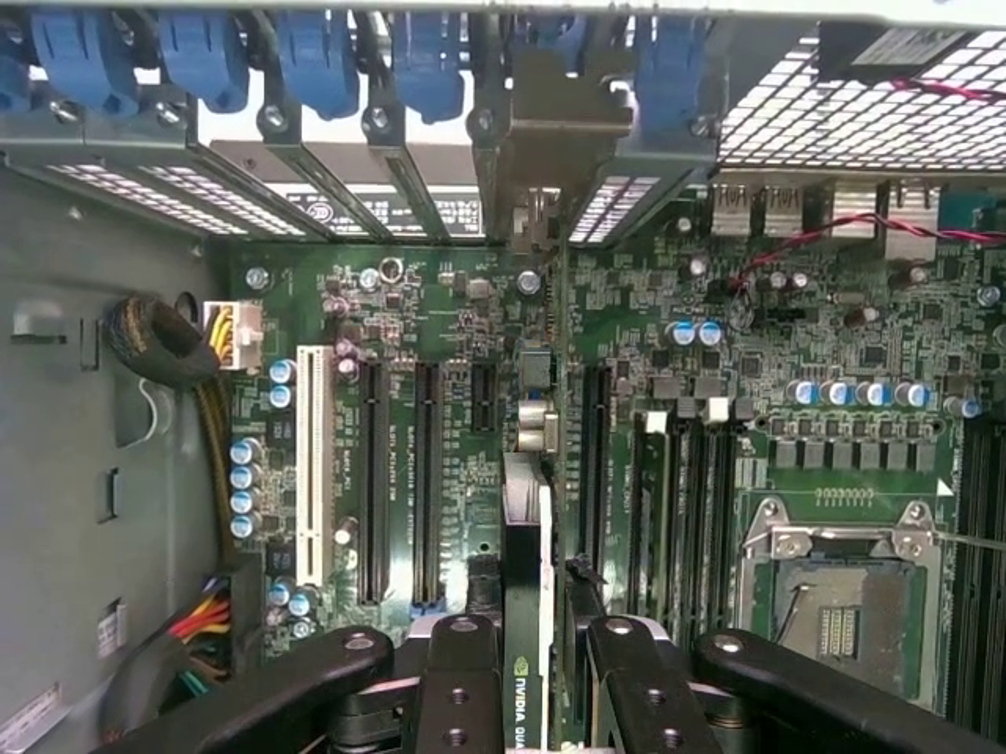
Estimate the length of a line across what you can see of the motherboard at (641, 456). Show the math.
True size ≈ 27.6 cm
Endpoints: (233, 430), (965, 478)
Size in pixels = √((965 - 233)² + (478 - 430)²) = 734 px
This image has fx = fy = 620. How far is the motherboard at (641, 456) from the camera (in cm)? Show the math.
Distance from the camera = focal length × true size / size in pixels = 620 × 27.6 / 734 = 23.3 cm
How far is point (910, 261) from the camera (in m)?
0.22
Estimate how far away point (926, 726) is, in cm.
7.8
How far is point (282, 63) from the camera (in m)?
0.10
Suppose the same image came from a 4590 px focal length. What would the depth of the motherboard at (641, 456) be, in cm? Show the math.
Distance from the camera = focal length × true size / size in pixels = 4590 × 27.6 / 734 = 172.6 cm
